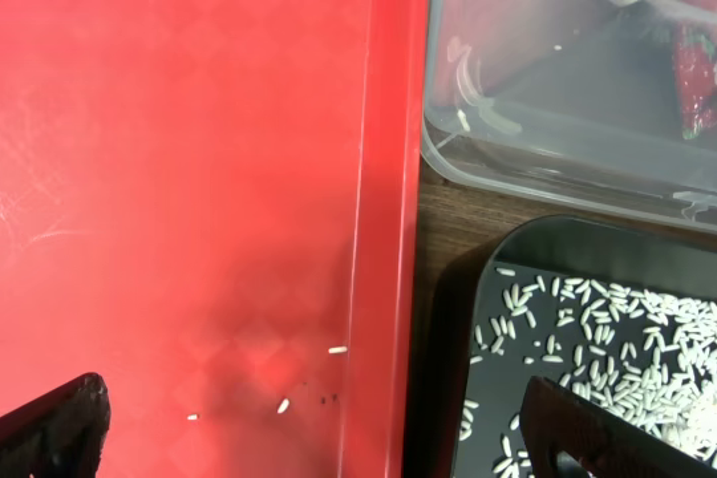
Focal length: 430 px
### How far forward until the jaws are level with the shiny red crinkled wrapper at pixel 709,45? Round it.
12 centimetres.

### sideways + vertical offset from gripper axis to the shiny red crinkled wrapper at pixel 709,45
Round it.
The gripper should go 16 centimetres to the right and 7 centimetres up.

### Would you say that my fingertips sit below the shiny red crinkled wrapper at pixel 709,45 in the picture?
Yes.

